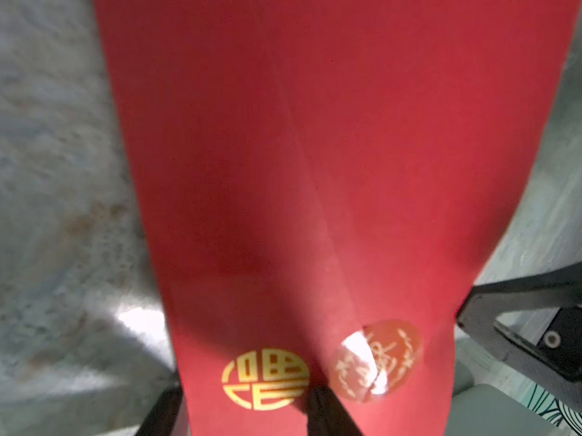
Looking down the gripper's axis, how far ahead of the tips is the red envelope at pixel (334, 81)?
0.7 cm
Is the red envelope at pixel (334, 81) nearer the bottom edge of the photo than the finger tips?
no
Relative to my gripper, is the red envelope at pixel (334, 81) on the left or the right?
right
